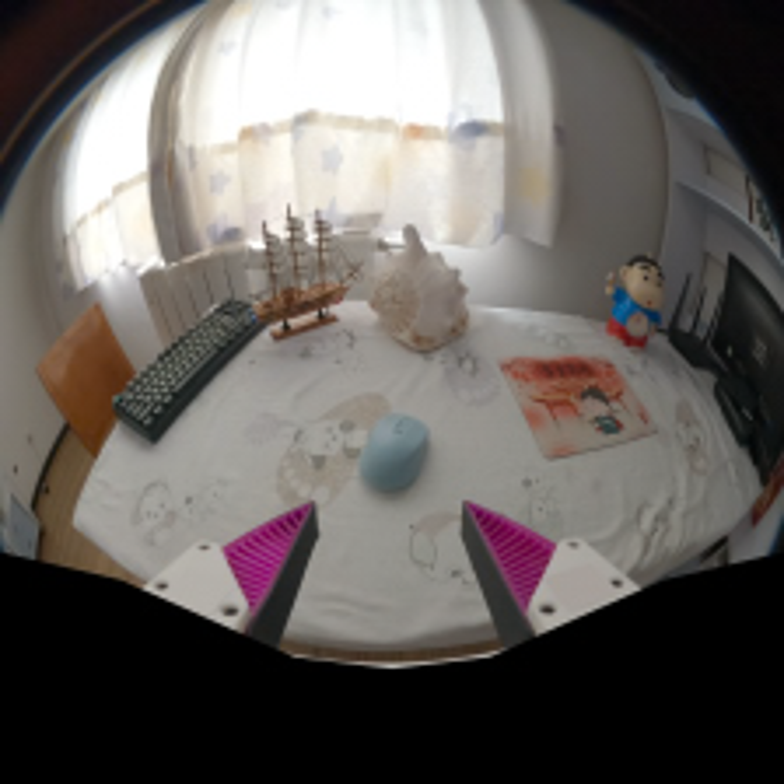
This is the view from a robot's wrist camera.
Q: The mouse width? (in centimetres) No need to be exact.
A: around 6 cm
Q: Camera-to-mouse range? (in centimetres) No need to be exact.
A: around 31 cm
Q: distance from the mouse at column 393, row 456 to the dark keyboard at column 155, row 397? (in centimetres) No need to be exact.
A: around 35 cm
